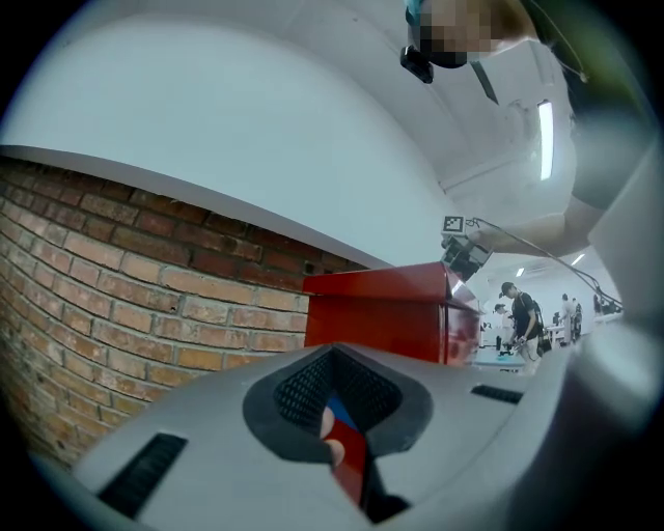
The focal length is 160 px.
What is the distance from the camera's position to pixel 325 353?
9.6 centimetres

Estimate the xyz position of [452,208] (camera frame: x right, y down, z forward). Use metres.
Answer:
(1.785, -0.854, 1.828)

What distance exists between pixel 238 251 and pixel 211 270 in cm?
8.5

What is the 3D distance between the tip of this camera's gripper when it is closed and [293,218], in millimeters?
290

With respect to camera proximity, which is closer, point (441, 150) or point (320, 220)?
point (320, 220)

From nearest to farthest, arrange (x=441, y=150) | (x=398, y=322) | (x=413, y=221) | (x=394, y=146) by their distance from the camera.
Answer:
(x=398, y=322) < (x=413, y=221) < (x=394, y=146) < (x=441, y=150)

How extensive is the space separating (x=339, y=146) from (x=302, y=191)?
1.034 ft

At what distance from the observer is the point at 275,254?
1.442ft

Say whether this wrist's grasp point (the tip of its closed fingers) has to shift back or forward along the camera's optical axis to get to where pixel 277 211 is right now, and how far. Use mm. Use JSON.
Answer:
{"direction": "forward", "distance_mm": 203}

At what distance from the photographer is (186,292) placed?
28.8 centimetres

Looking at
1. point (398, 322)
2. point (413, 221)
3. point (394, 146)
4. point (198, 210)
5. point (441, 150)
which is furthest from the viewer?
point (441, 150)

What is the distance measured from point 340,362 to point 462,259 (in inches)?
16.80

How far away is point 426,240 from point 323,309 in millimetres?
873

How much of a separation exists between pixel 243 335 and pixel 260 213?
0.998 ft

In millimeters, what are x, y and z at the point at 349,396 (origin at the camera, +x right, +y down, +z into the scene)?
(13, 85, 84)

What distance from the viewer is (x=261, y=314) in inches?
15.24

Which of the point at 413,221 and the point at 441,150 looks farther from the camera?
the point at 441,150

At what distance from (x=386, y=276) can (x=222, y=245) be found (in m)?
0.409

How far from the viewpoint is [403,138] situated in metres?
1.151

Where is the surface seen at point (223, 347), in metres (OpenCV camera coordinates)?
(-0.262, 0.199, 0.313)

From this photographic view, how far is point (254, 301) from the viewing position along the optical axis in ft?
1.256

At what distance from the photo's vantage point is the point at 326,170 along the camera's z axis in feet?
1.392

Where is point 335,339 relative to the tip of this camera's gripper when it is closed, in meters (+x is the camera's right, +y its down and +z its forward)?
(-0.002, 0.023, 0.045)

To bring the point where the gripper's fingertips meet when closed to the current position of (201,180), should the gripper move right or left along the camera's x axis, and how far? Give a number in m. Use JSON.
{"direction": "left", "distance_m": 0.256}

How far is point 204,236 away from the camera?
332mm

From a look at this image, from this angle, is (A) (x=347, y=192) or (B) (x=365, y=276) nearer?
(B) (x=365, y=276)

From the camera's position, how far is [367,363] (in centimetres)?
7.9
